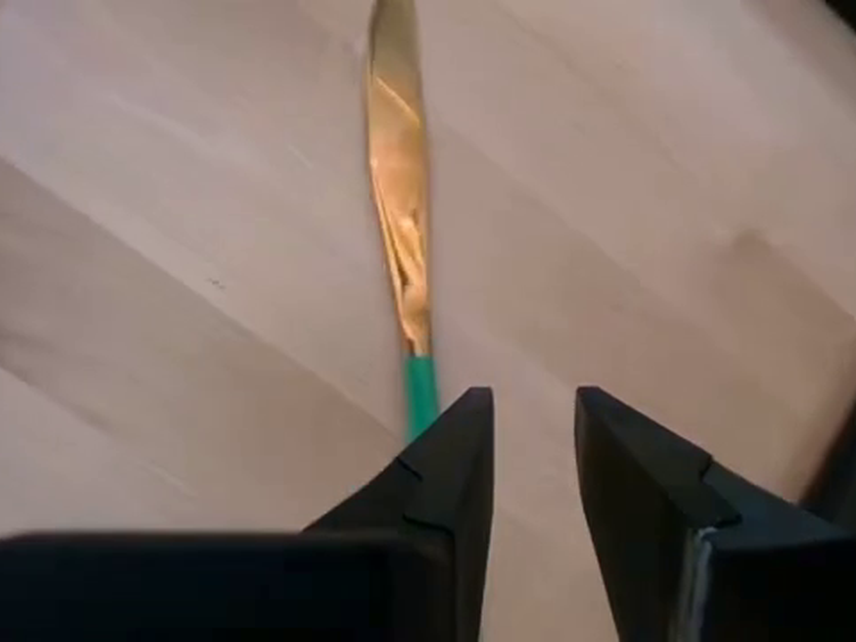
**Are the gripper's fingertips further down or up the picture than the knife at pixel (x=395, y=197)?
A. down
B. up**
A

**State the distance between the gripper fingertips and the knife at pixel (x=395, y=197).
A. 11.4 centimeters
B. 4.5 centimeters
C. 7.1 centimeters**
A

